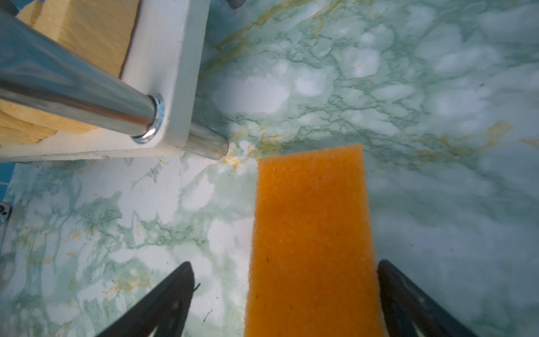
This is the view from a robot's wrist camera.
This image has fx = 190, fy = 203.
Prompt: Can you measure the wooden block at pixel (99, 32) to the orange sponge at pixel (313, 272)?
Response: They're about 19 cm apart.

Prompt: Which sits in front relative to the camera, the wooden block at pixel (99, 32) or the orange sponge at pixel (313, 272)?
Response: That would be the orange sponge.

